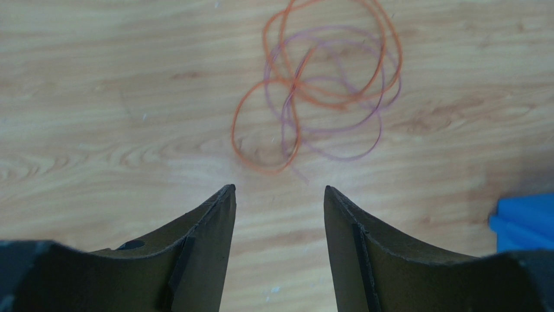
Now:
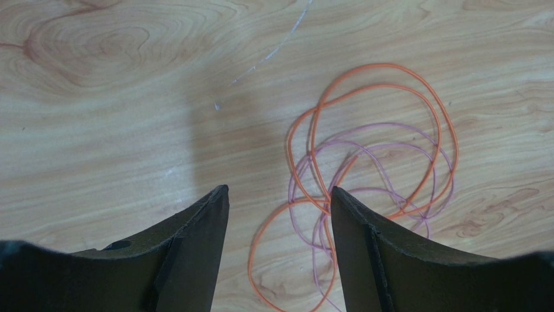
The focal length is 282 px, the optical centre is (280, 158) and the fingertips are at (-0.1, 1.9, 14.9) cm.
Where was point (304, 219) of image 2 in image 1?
[276, 95]
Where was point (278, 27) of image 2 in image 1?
out of view
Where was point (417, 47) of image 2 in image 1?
out of view
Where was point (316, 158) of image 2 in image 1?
[285, 48]
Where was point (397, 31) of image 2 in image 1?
out of view
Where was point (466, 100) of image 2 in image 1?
[408, 13]
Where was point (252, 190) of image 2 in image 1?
[236, 69]
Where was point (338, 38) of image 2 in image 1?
out of view
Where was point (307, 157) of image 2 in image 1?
[278, 47]
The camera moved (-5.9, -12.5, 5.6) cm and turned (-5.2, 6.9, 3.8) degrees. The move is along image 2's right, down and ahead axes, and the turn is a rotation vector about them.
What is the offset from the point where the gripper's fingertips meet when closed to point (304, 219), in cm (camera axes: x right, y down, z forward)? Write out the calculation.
Match in image 1: (276, 95)
Lens distortion: small
With the camera's turn undone = (276, 95) rotated by (5.2, -6.9, -3.8) degrees = (236, 68)
Disparity in y = 68 - 219 = -151 px
Pixels from centre = 68 - 158 = -90 px
Depth = (focal length * move down - pixels from centre * move ahead) / disparity = (282 * (-12.5) - (-90) * 5.6) / (-151) = (-3525 - (-504)) / (-151) = -3021 / (-151) = 20.0 cm
Right of the camera = (x - centre x) * depth / focal length = (304 - 280) * 20.0 / 282 = 1.7 cm
Down from the camera = (y - centre y) * depth / focal length = (219 - 158) * 20.0 / 282 = 4.3 cm
From the fingertips = (right, down, depth) - fingertips = (1.7, 4.3, 20.0) - (-0.1, 1.9, 14.9) = (1.8, 2.4, 5.1) cm
Would the fingertips close on that exact spot? no
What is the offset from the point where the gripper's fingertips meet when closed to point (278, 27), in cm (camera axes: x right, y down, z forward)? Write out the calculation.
Match in image 1: out of view, so can't triangulate
Estimated depth ≈ 16.8 cm
Right of the camera = (x - centre x) * depth / focal length = (278 - 280) * 16.8 / 282 = -0.1 cm
Down from the camera = (y - centre y) * depth / focal length = (27 - 158) * 16.8 / 282 = -7.8 cm
From the fingertips = (right, down, depth) - fingertips = (-0.1, -7.8, 16.8) - (-0.1, 1.9, 14.9) = (0.0, -9.7, 1.9) cm
Would the fingertips close on that exact spot? no
